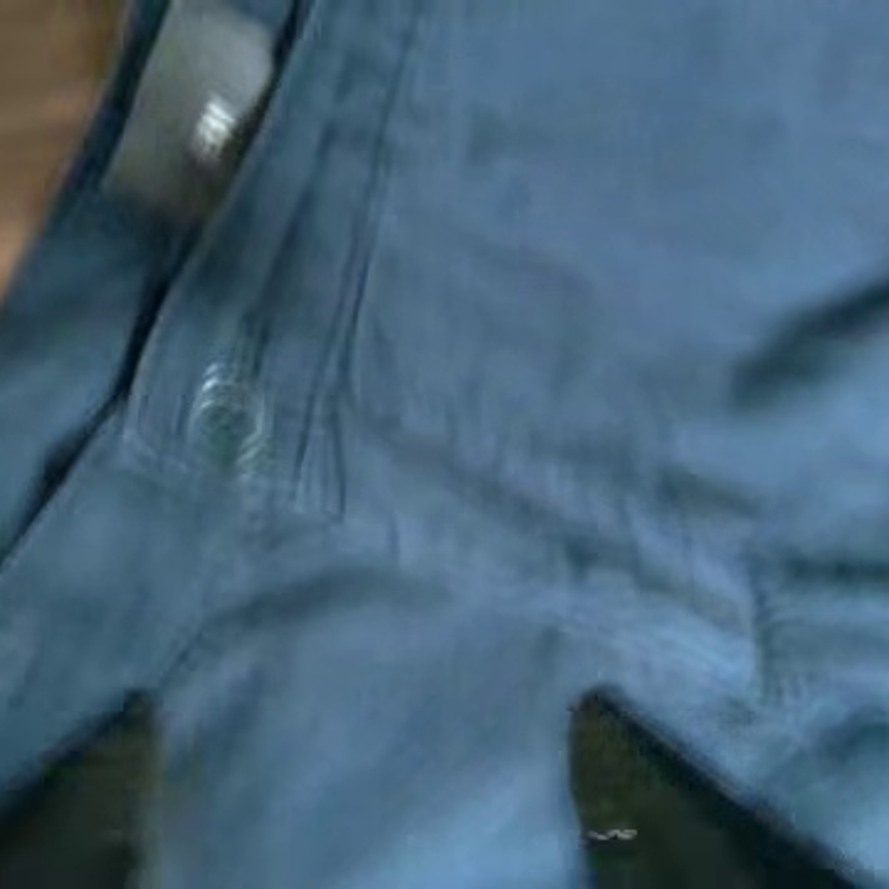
If the image were rotated 180 degrees, which side would the navy fabric at pixel (660, 280) be on, right or left?
(A) right
(B) left
B
Which border of the frame, left or right, lies furthest from the button at pixel (230, 430)?
(A) right
(B) left
A
If the image is split into two equal columns numbered 0 and 1 from the right, which holds the navy fabric at pixel (660, 280), column 1 or column 0?
(A) column 1
(B) column 0
B
For the button at pixel (230, 430) to be kept by the crop, which half of the frame should be trimmed off, right or left?
(A) left
(B) right
B
